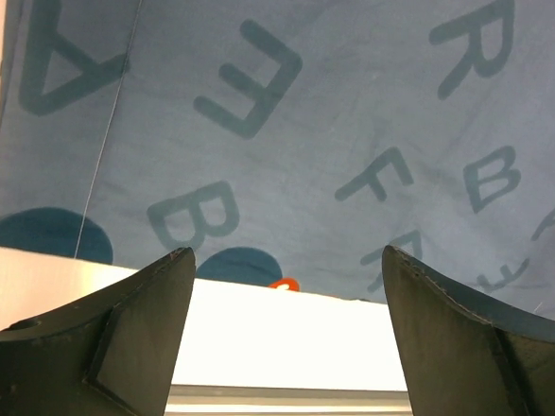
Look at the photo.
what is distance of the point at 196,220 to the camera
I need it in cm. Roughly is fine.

Roughly 25 centimeters.

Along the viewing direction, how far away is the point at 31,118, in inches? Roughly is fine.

Roughly 8 inches.

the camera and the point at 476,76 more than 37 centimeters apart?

No.

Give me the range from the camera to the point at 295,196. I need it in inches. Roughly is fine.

Roughly 10 inches.

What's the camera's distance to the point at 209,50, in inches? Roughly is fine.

Roughly 8 inches.

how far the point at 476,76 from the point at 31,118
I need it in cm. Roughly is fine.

Roughly 27 centimeters.

